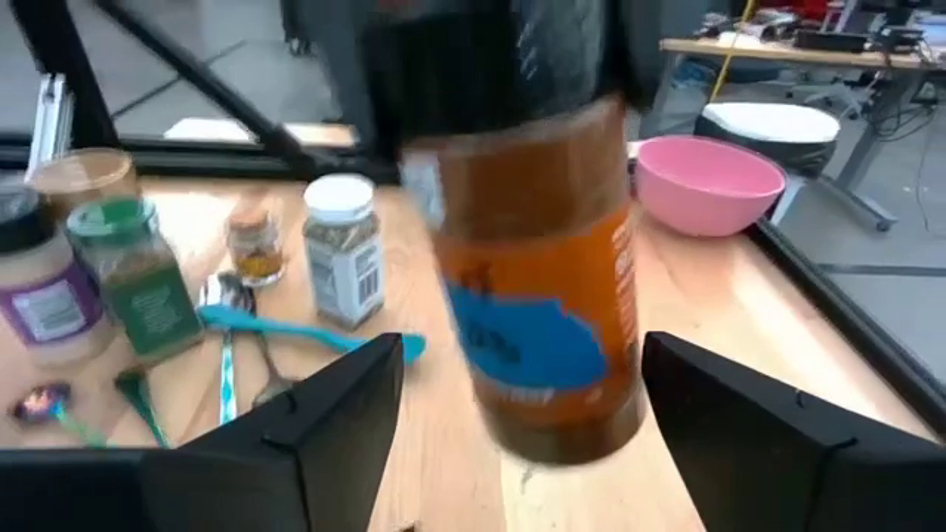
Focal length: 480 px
In tool terms, how much left/right and up/down until the tool tip points at the jar at (540, 296)?
[A] 0.1cm right; 2.2cm down [B] 0.1cm right; 2.2cm up
Answer: [B]
